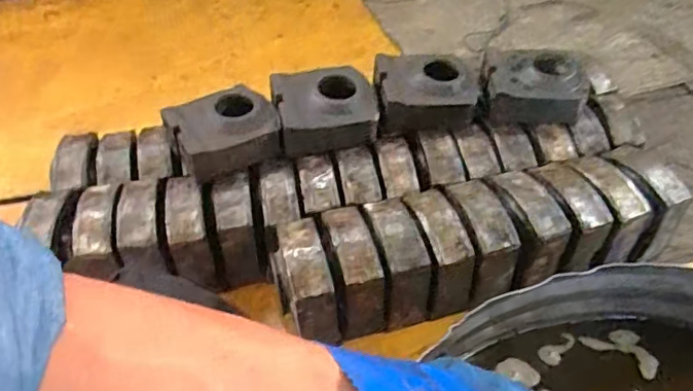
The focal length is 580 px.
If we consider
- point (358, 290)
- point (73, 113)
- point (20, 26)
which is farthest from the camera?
point (20, 26)

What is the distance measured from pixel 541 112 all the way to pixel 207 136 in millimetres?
636

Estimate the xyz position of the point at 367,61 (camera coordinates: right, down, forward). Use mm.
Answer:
(64, -408, 1761)

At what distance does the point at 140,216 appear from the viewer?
100.9 centimetres

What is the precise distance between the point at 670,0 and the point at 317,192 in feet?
5.236

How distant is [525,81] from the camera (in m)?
1.123

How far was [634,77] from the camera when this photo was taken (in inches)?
62.17

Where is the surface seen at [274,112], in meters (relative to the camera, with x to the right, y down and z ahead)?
(-0.137, -0.156, 1.092)

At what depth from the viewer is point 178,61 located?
5.622 feet

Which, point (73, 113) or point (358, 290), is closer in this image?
point (358, 290)

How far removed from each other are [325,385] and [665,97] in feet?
4.938

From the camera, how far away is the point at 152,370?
306mm

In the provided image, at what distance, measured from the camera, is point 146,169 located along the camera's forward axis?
111.5 centimetres

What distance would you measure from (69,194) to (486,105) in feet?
2.626

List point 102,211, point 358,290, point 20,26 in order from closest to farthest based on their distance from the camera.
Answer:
point 358,290 → point 102,211 → point 20,26

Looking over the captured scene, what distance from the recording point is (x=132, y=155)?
1143 millimetres

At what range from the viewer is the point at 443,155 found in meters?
1.102

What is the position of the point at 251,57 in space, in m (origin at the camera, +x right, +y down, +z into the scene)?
(-0.282, -0.411, 1.721)

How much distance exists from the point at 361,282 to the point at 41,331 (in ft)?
2.124

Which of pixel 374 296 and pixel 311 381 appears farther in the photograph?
pixel 374 296

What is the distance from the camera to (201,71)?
5.559ft

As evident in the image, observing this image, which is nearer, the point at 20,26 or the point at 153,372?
the point at 153,372

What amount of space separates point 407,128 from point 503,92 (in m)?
0.192
